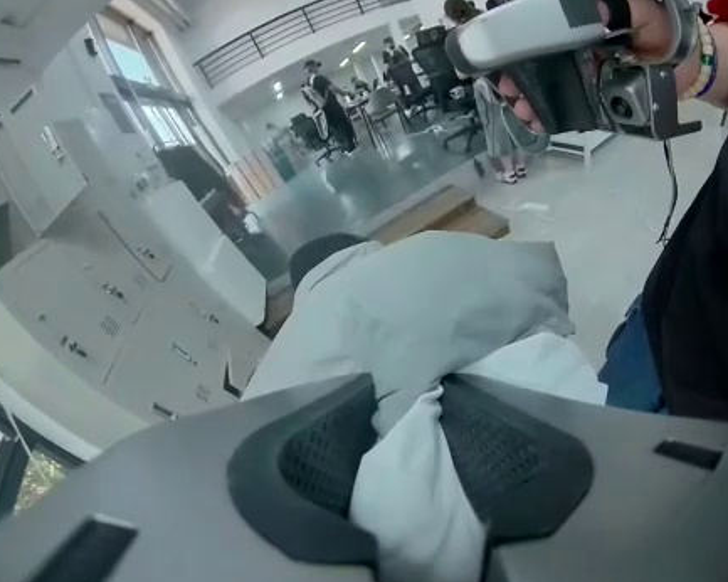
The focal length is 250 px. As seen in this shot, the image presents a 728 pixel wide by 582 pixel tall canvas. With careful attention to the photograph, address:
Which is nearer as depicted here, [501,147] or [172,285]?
[172,285]

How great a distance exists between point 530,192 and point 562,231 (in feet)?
2.225

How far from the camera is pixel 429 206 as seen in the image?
2.369 meters

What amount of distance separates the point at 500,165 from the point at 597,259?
154.1cm

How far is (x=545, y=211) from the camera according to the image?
1.838 meters

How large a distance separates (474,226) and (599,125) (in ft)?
6.930

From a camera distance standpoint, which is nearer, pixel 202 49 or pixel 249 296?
pixel 249 296

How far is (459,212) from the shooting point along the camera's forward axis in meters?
2.192

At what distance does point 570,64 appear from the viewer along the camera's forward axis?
0.086m

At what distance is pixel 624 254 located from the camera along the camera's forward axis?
4.085 feet

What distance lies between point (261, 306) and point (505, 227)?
203.3 centimetres

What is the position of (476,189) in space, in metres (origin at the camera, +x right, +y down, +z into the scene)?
(1.240, -1.123, 2.495)

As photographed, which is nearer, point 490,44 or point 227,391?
point 490,44

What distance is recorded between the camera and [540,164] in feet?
7.447

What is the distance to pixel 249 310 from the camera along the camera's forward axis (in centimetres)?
176.3

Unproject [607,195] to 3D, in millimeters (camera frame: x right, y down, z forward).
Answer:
(2168, -793, 1550)

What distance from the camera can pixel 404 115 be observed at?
3.608m
